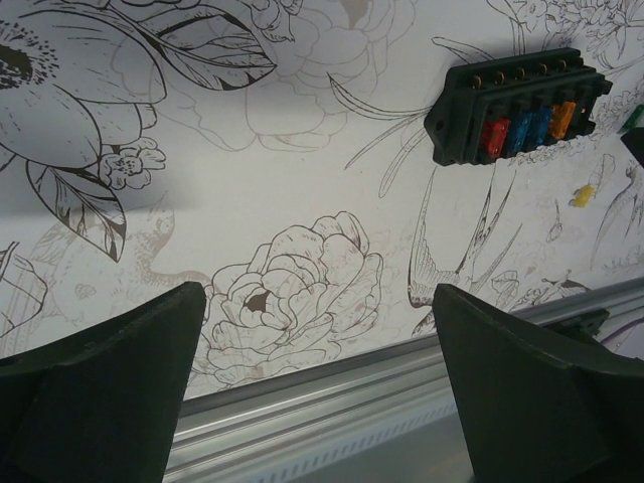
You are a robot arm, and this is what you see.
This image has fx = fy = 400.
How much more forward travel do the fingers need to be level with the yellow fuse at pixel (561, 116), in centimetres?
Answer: 10.0
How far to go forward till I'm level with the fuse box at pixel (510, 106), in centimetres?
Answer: 9.3
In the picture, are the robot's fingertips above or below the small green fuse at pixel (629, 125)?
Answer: below
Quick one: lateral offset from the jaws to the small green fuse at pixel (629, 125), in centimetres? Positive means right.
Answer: +25.0
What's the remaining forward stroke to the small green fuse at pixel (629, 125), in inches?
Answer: 7.4
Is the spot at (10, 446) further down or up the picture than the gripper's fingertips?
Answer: down
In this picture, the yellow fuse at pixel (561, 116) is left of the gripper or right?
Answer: right
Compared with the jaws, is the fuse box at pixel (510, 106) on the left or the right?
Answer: right
